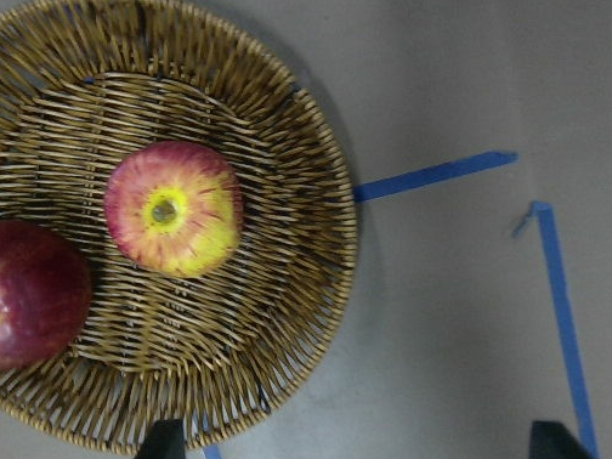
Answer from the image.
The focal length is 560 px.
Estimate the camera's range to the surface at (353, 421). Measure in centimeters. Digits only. 35.7
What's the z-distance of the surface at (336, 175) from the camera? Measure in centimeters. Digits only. 29.8
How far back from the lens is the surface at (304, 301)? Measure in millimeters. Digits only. 324
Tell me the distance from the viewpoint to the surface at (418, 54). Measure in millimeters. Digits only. 326
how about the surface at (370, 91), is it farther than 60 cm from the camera no
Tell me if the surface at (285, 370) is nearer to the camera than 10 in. no
